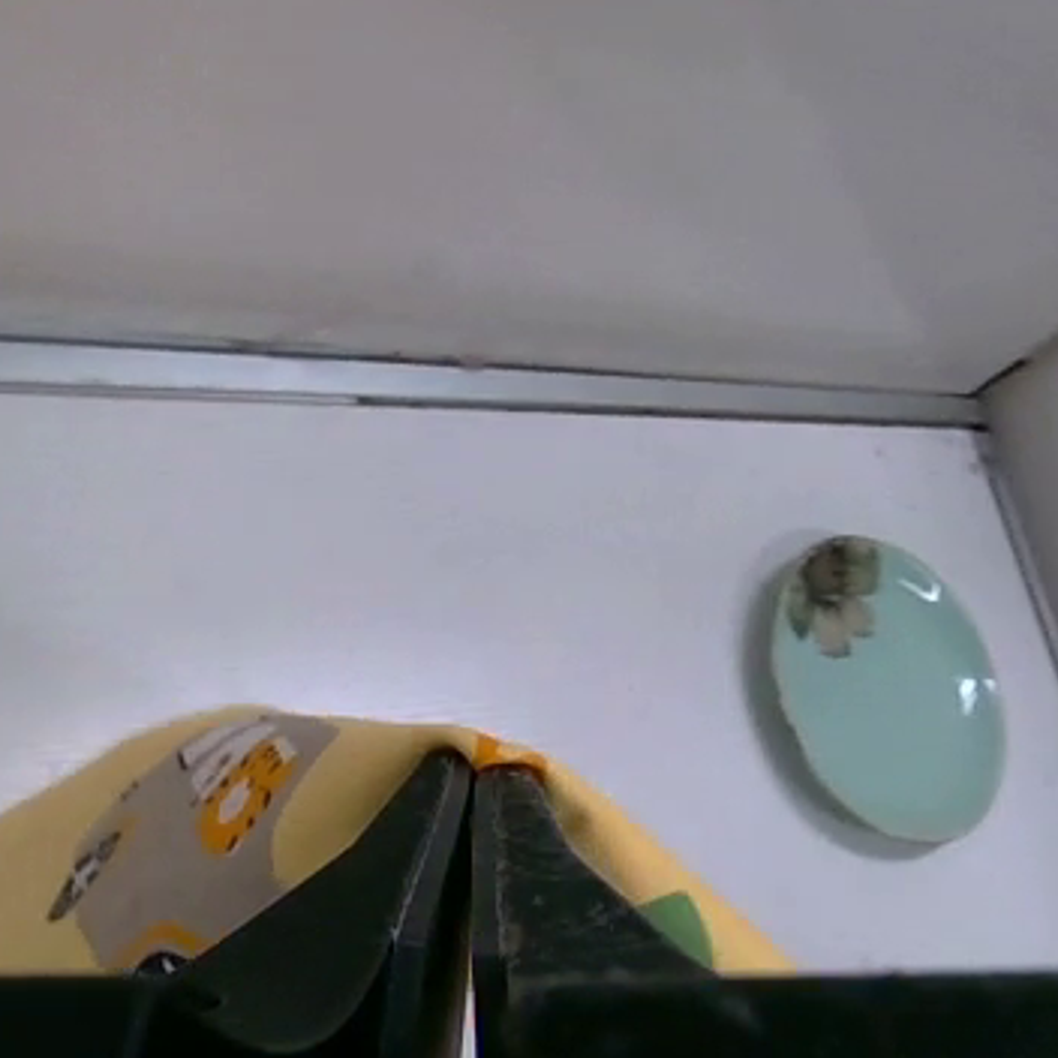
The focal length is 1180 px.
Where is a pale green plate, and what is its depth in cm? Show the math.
Pixel: (900, 719)
Endpoints: (825, 563), (961, 835)
Size in pixels = √((961 − 825)² + (835 − 563)²) = 304 px
Actual size ≈ 19.1 cm
Depth = focal length × actual size ÷ size in pixels = 1180 × 19.1 ÷ 304 = 74.1 cm
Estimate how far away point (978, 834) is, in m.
0.752
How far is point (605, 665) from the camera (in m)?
0.639
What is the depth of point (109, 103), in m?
0.425
